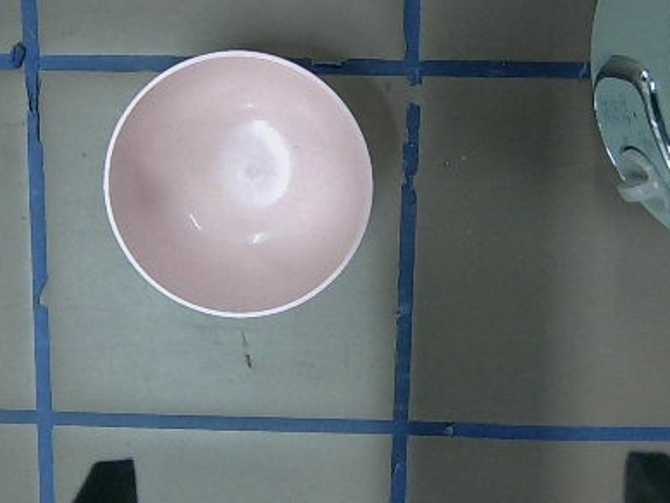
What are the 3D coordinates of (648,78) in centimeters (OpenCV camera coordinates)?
(15.2, -8.4, 38.4)

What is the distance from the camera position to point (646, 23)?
383 mm

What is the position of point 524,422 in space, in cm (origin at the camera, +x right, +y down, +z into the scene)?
(12.5, 11.3, 54.0)

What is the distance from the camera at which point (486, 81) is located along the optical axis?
0.488m

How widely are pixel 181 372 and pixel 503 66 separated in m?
0.287

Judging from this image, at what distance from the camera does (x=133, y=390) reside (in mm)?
537

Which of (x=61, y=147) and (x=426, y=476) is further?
(x=426, y=476)

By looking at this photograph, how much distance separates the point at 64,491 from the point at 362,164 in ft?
1.021

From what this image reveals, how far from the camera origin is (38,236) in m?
0.514

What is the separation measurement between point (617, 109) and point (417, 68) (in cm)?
12.2

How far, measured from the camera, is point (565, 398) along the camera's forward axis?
53.5 cm

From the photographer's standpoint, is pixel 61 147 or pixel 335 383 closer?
pixel 61 147

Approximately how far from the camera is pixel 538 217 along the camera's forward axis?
507 millimetres

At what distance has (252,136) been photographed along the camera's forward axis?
1.615ft

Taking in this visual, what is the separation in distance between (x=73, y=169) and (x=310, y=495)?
0.268m

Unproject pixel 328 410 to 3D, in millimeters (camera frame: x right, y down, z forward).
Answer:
(-5, 105, 539)

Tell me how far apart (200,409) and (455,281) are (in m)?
0.189

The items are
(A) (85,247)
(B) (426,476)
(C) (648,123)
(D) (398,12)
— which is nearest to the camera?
(C) (648,123)

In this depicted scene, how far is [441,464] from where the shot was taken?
1.795 ft

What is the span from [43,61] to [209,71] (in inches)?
4.85

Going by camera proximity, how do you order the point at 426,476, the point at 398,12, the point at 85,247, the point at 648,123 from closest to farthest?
1. the point at 648,123
2. the point at 398,12
3. the point at 85,247
4. the point at 426,476

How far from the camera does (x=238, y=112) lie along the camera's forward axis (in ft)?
1.594

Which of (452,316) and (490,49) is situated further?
(452,316)
